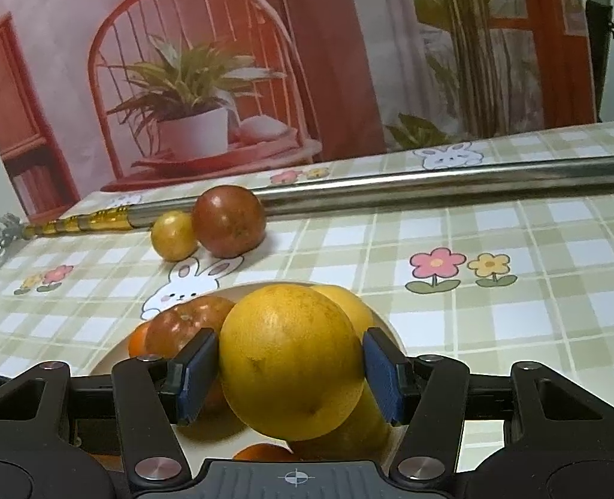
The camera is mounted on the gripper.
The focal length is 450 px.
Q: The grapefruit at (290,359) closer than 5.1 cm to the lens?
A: Nope
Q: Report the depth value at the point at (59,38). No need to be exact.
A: I'd estimate 72 cm.
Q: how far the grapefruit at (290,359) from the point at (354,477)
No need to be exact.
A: I'd say 6 cm.
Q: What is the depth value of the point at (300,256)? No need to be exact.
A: Roughly 39 cm from the viewpoint.
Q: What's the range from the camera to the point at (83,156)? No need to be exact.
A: Depth: 86 cm.
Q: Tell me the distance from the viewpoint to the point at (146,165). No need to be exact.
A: I'd say 85 cm.
